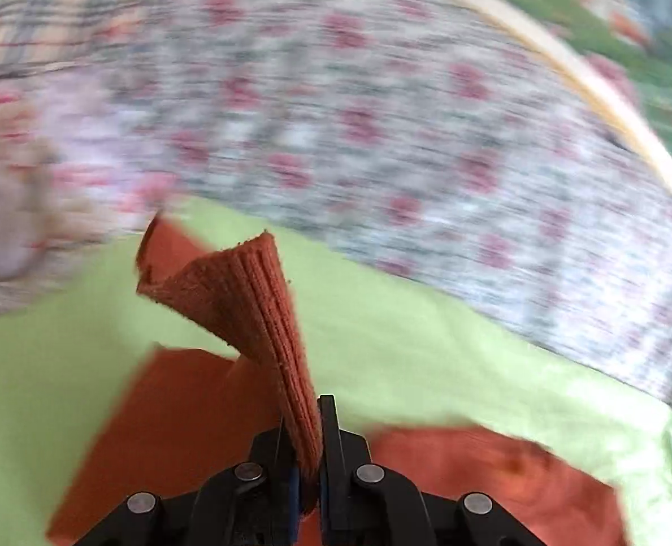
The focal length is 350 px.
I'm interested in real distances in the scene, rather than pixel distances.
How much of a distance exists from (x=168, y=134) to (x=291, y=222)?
196mm

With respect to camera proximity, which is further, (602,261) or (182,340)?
(602,261)

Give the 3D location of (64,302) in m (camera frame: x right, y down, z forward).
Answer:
(-0.243, 0.019, 0.244)

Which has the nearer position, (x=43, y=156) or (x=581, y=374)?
(x=43, y=156)

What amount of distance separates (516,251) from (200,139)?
421mm

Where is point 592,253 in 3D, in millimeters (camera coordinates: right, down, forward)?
(384, -42, 420)

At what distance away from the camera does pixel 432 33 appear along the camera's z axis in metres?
0.31

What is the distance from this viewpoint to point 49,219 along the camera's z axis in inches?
9.68

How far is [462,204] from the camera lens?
389 mm

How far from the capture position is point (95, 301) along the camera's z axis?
25.8 cm

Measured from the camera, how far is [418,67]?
1.067ft

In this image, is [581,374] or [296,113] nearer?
[296,113]

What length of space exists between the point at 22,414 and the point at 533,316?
1.996 feet

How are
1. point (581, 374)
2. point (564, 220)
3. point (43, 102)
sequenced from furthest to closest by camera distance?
point (581, 374) > point (564, 220) > point (43, 102)

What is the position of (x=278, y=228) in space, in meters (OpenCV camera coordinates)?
(-0.068, -0.054, 0.413)

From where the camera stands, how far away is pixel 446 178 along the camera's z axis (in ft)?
1.23

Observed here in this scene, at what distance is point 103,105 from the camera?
11.84 inches

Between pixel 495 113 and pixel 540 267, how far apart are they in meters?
0.22

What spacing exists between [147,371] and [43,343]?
0.10 m

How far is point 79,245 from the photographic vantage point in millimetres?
281

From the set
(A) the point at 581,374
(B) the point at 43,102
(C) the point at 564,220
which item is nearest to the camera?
(B) the point at 43,102

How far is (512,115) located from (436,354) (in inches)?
11.50

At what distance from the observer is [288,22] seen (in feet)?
1.02
